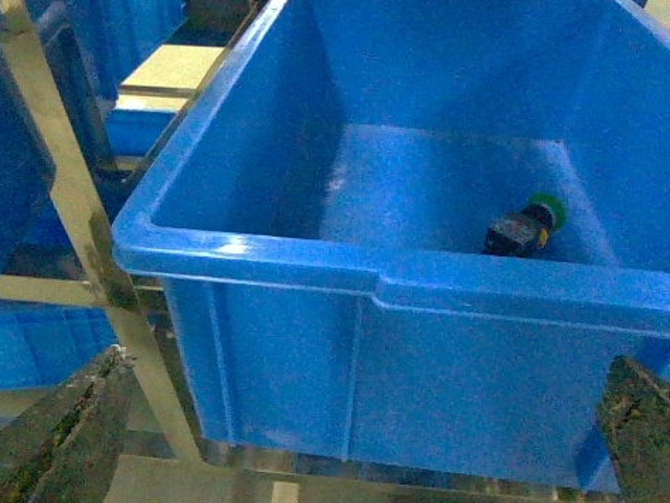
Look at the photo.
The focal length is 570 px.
claw tip to the green-capped button at (527, 224) distance: 42.7 cm
